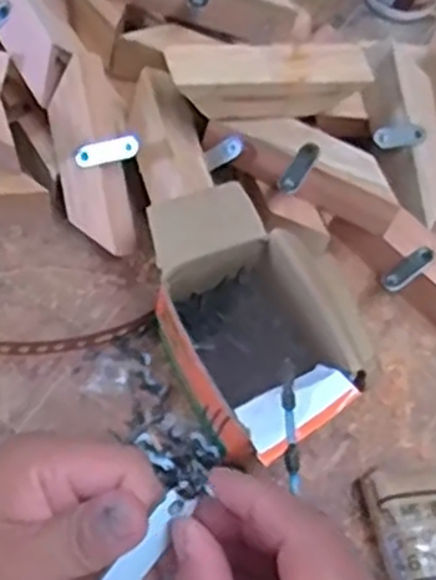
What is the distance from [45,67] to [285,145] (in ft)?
0.658

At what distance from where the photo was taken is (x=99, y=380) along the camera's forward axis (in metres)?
0.635

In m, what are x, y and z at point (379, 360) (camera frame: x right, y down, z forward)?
(0.128, 0.057, 0.681)

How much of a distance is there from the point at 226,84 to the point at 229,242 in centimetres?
12.0

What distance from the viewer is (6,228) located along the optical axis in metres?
0.698

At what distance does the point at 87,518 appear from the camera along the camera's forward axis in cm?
28.7

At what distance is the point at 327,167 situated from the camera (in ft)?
2.212

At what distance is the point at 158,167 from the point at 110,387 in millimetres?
180

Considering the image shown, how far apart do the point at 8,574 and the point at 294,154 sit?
46.5cm

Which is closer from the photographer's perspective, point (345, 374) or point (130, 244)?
point (345, 374)

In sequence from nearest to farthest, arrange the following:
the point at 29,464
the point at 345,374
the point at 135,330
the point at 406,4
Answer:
the point at 29,464 → the point at 345,374 → the point at 135,330 → the point at 406,4

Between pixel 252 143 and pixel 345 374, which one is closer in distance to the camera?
pixel 345 374

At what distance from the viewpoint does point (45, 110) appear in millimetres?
685

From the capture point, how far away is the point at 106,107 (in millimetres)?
684

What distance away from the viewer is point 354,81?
68.6 cm

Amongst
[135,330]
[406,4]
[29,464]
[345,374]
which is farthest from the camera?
[406,4]

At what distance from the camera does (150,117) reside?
2.222 ft

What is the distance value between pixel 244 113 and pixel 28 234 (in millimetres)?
203

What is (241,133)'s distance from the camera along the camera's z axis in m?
0.682

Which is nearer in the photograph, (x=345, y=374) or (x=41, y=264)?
(x=345, y=374)

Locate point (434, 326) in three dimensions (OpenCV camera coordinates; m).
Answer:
(0.174, 0.031, 0.701)

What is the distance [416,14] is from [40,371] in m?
0.528

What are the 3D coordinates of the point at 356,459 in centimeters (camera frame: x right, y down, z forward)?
(10.3, 12.8, 63.2)
